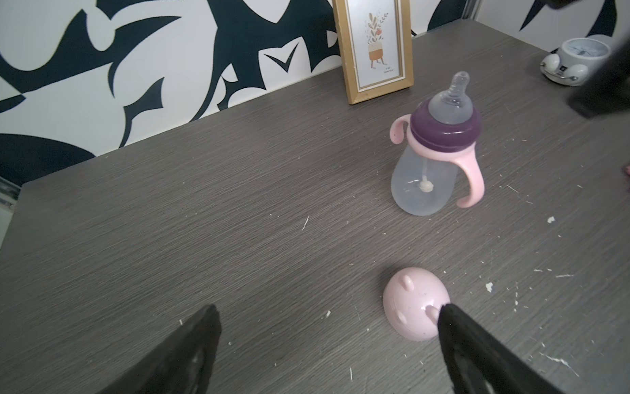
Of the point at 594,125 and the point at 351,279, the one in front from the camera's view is the point at 351,279.
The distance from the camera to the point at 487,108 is 42.0 cm.
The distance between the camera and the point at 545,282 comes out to 25.7 cm.
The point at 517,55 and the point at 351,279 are 63.7 cm apart.
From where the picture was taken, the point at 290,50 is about 51.8 cm away.
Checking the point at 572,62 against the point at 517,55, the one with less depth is the point at 572,62.
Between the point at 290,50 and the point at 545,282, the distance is 58.5 cm.
